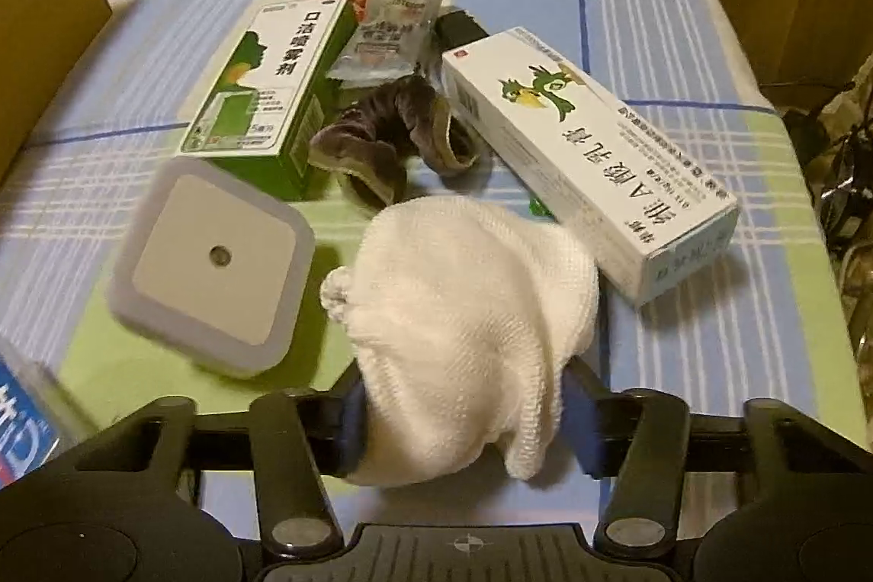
Measured across, the long white ointment box located at 584,154 comes to 4.5 cm.
The green spray box located at 271,84 lies at roughly 24.2 cm from the camera.
In this image, the depth of the brown scrunchie located at 386,142 is roughly 21.8 cm.
The camera sees the white square plug-in night light located at 213,264 at a depth of 17.4 cm.
